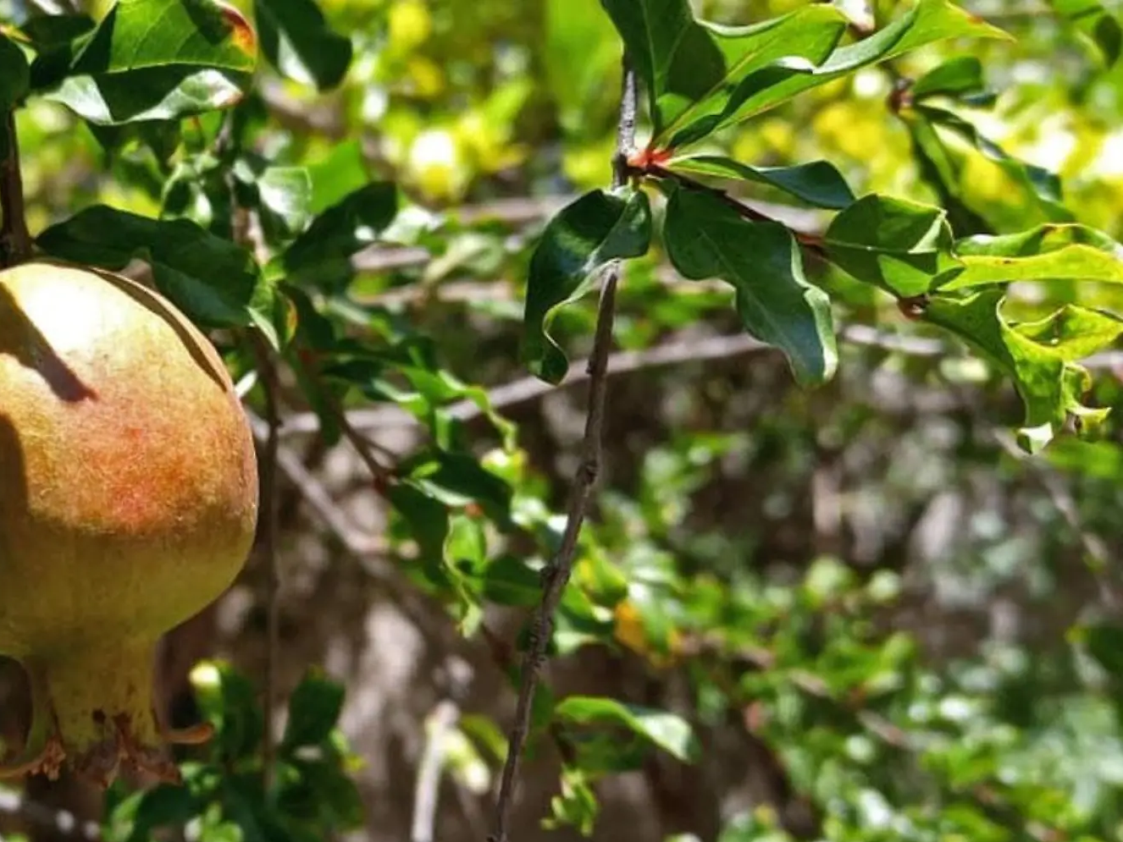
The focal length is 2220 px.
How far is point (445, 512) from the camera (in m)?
0.518
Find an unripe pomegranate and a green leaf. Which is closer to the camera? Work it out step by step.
Unripe pomegranate: pixel (61, 499), depth ≈ 37.9 cm
Green leaf: pixel (173, 262), depth ≈ 44.0 cm
Comparison: 37.9 < 44.0
Closer to the camera: unripe pomegranate
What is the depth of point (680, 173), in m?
0.422
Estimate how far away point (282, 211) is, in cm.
50.2
